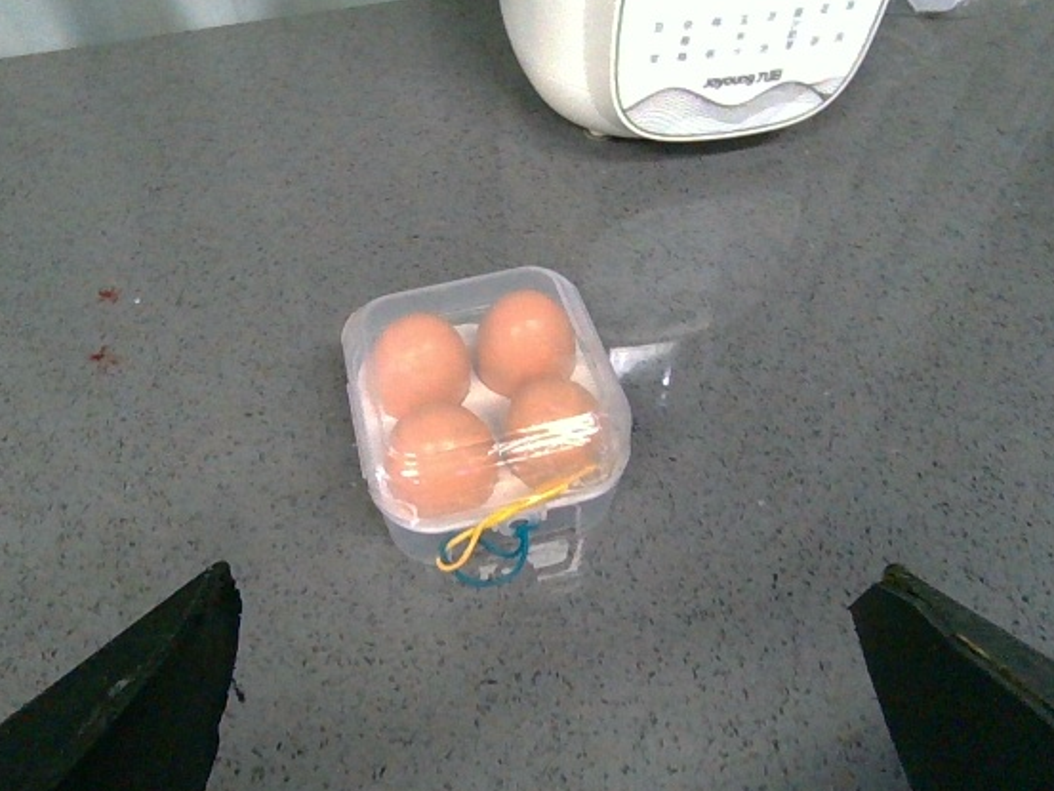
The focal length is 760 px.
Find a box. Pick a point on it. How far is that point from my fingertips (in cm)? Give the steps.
Where the fingertips would meet: pixel (546, 593), depth ≈ 10.2 cm
Box: pixel (591, 435), depth ≈ 26.9 cm
Ahead = object depth - fingertip depth = 26.9 - 10.2 = 16.7 cm
Right of the fingertips ≈ 3.1 cm
Down from the fingertips ≈ -2.0 cm
Total distance = √(ahead² + right² + down²) = √(16.7² + 3.1² + (-2.0)²) = 17.1 cm
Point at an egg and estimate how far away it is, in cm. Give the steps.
Location: (525, 336)
Edges: (477, 343), (574, 343)
Span in the image = 574 - 477 = 97 px
Actual span ≈ 3.8 cm
Depth = focal length · actual span / span in the image = 760 · 3.8 / 97 = 29.8 cm
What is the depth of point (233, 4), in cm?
58.1
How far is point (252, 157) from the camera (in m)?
0.481
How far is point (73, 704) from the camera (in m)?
0.072
